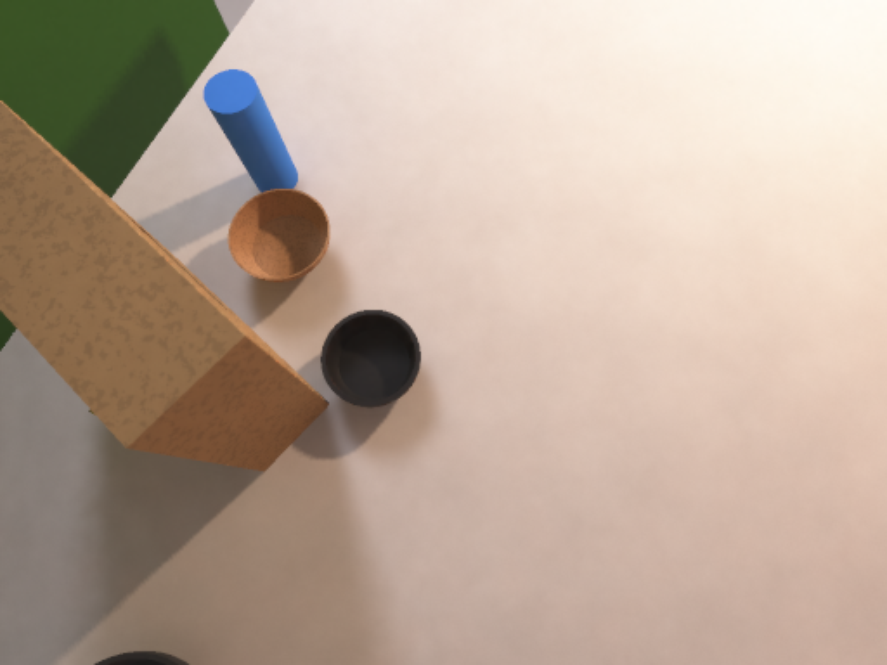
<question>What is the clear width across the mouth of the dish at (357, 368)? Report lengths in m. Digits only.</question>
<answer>0.049</answer>
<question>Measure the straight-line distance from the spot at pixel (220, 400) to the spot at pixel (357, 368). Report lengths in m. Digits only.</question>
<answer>0.115</answer>
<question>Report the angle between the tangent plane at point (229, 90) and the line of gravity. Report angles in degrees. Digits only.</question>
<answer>90</answer>
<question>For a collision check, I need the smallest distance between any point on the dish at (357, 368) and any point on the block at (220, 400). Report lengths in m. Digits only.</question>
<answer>0.006</answer>
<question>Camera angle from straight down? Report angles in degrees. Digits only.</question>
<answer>18</answer>
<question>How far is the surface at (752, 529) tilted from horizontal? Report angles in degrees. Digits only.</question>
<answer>0</answer>
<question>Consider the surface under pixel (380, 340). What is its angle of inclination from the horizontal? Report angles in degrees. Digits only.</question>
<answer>1</answer>
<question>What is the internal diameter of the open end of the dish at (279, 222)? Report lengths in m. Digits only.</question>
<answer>0.057</answer>
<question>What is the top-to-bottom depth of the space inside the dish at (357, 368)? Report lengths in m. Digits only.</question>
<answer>0.014</answer>
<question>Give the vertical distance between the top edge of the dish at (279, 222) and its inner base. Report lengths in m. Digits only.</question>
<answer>0.017</answer>
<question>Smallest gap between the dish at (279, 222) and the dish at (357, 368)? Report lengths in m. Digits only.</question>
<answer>0.036</answer>
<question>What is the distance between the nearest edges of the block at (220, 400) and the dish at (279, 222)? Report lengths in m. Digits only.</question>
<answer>0.021</answer>
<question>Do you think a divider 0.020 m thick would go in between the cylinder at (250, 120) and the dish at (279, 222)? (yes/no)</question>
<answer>no</answer>
